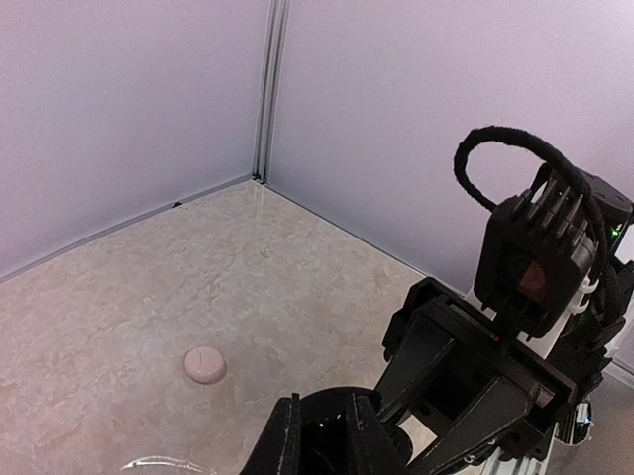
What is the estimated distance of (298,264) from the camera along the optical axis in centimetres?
60.3

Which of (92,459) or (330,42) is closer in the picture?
(92,459)

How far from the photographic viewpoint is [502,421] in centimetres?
11.3

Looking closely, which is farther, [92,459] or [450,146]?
[450,146]

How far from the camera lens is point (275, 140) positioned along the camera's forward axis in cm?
84.7

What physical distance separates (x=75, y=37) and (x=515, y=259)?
62.9 centimetres

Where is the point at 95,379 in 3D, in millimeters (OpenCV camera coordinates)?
(-278, 176, 351)

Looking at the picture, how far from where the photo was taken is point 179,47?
560 mm

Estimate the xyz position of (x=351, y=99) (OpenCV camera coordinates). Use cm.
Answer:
(6.7, -28.3, 67.4)

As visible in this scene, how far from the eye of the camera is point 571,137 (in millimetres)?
440

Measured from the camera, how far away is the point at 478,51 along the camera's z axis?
1.585ft

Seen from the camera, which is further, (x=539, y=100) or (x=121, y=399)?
(x=539, y=100)

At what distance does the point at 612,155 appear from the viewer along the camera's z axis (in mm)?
403

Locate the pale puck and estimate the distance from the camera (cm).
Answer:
(205, 365), 39.4 cm

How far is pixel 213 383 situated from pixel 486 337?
1.130ft

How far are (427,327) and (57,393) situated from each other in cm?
43.2

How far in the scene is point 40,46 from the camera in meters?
0.355

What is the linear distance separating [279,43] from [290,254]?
48.7 cm
